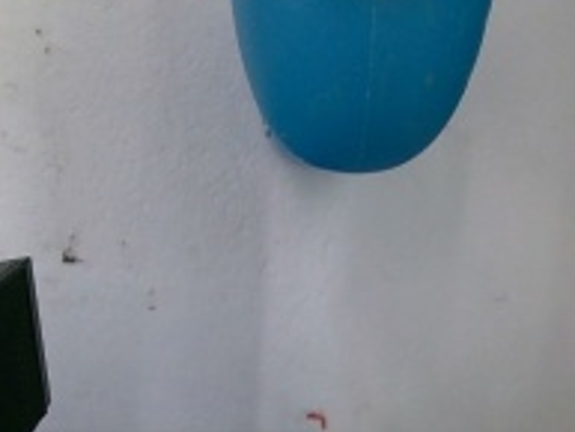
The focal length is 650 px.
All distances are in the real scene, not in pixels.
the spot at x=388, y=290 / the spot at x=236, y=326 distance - 7.1 cm
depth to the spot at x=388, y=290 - 29.3 cm
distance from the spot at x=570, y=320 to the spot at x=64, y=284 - 23.3 cm
